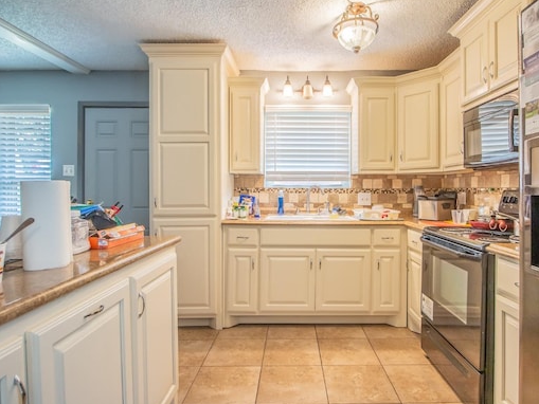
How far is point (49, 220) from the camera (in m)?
0.983
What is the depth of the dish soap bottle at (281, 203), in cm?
324.2
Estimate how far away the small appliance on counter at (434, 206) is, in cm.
286.1
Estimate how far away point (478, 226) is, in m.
2.098
